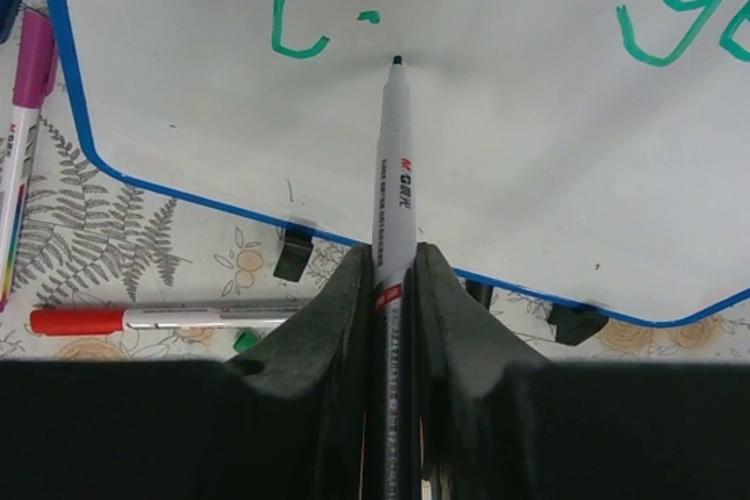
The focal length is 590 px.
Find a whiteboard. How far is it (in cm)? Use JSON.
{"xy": [677, 40], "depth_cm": 16.0}
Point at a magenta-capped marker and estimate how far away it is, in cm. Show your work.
Location: (37, 46)
Opposite edges: (31, 108), (43, 16)
Apparent size = sqrt((43 - 31)**2 + (108 - 16)**2) = 93 px
True size ~ 4.0 cm
Depth = focal length * true size / apparent size = 590 * 4.0 / 93 = 25.4 cm
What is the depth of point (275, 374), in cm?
7.1
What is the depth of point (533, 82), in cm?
18.2
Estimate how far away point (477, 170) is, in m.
0.22
